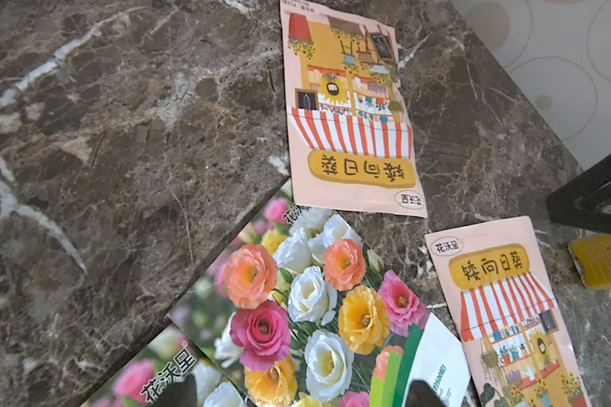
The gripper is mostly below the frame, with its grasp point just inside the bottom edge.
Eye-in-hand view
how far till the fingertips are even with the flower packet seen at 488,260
0.174 meters
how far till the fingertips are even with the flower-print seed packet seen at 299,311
0.101 meters
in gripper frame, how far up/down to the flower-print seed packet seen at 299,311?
down by 0.068 meters
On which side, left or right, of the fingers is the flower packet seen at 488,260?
right
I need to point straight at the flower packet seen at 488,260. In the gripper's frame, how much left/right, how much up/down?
right by 0.150 meters, then down by 0.090 meters
